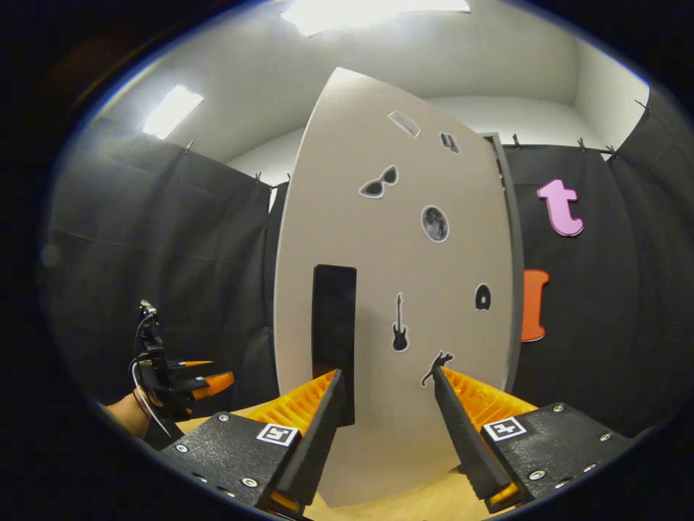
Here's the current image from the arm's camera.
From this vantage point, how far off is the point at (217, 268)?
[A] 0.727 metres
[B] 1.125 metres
B
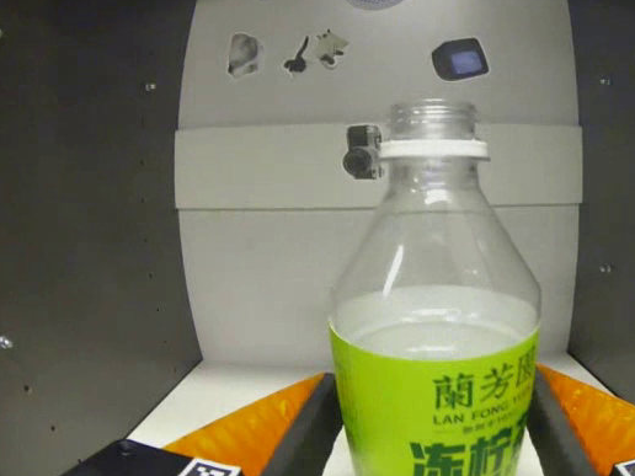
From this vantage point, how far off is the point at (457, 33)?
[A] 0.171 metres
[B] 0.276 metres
B
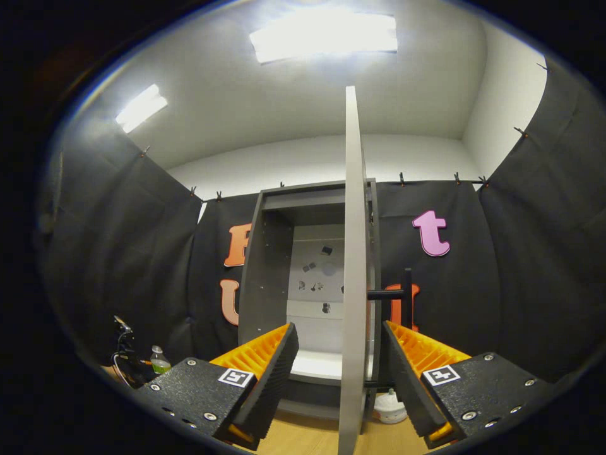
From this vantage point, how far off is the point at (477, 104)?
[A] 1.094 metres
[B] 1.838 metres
A
